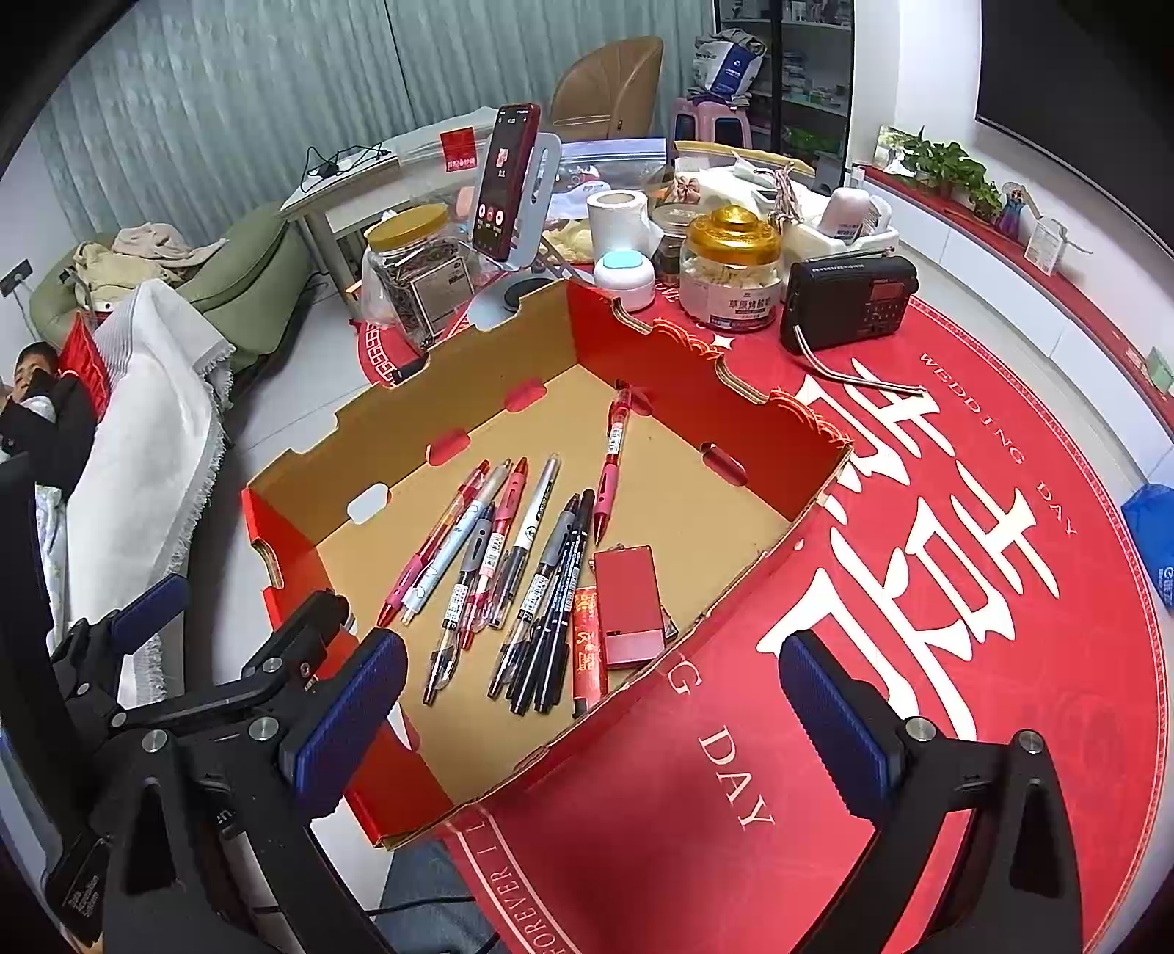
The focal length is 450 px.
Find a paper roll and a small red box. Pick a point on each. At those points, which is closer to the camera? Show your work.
Paper roll: at (617, 221), depth: about 40.0 cm
Small red box: at (628, 606), depth: about 24.5 cm
Compare the depths: 24.5 < 40.0
Closer: small red box
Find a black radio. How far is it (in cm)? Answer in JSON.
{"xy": [852, 301], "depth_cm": 33.9}
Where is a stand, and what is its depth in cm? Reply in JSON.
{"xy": [535, 208], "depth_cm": 33.4}
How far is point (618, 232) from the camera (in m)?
0.411
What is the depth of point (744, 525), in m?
0.288
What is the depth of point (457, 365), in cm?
31.4
